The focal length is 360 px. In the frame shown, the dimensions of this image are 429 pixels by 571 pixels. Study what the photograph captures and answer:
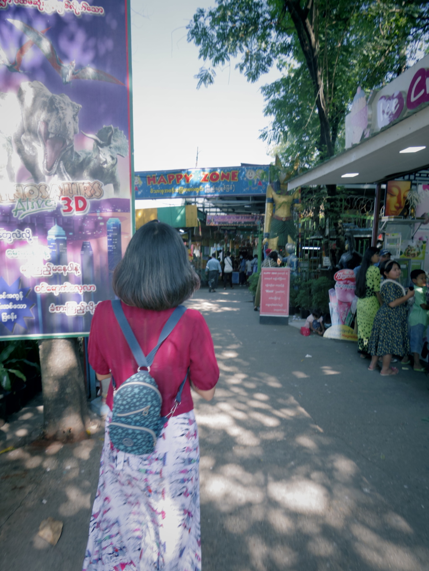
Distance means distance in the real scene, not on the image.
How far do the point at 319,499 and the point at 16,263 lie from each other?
2.99 m

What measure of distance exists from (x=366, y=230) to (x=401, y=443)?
8.39 metres

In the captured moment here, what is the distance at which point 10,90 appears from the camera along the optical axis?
2.79 meters

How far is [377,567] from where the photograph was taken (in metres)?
2.06

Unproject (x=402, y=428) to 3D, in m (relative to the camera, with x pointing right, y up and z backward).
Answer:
(1.92, -1.46, -3.64)

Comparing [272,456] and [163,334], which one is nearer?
[163,334]

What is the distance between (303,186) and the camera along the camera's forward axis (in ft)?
30.3

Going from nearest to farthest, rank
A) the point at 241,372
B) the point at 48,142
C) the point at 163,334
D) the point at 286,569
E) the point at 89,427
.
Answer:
the point at 163,334, the point at 286,569, the point at 48,142, the point at 89,427, the point at 241,372

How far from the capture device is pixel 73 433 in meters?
3.31

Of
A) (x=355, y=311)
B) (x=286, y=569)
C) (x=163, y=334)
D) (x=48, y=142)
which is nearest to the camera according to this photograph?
(x=163, y=334)

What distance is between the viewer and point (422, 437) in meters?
3.48

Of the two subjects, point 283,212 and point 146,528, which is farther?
point 283,212

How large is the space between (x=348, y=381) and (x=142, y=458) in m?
4.03

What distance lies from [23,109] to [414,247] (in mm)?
6268

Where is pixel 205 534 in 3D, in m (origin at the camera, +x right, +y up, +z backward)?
(-0.06, -1.61, -2.29)

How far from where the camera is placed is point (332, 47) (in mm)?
8992

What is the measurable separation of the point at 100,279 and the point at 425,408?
384cm

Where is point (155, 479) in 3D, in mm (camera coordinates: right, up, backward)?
(-260, -851, -1564)

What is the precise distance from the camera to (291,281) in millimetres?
10086

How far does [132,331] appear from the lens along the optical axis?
1518 mm

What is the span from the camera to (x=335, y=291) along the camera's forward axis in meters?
7.13

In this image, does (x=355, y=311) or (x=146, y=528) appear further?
(x=355, y=311)

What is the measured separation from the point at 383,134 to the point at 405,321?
255 centimetres
